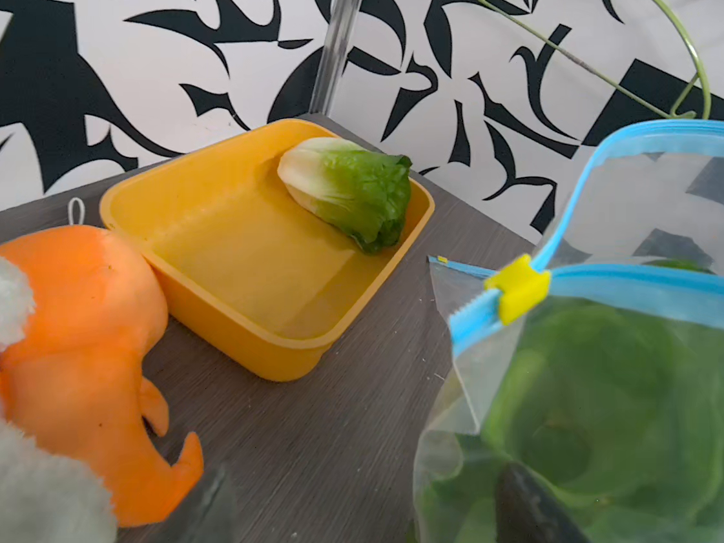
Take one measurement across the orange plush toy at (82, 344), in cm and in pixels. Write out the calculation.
True span ≈ 18.5 cm
Edge pixels: (54, 228), (126, 526)
Span in the image = √((126 - 54)² + (526 - 228)²) = 307 px
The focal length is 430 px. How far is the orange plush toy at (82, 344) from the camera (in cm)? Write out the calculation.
Distance from the camera = focal length · true span / span in the image = 430 · 18.5 / 307 = 25.9 cm
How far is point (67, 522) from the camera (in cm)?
17.0
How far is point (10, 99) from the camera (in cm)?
39.6
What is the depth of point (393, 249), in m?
0.555
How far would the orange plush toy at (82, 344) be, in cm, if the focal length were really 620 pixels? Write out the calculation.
Distance from the camera = focal length · true span / span in the image = 620 · 18.5 / 307 = 37.4 cm
